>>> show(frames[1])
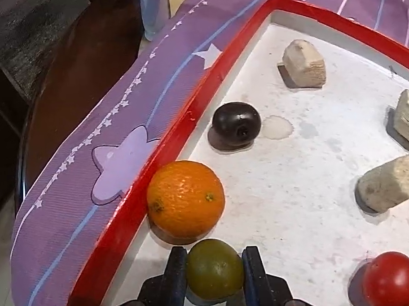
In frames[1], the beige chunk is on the right.
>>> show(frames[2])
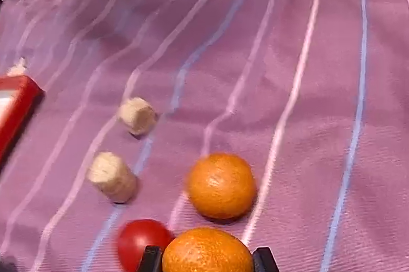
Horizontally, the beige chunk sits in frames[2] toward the left.
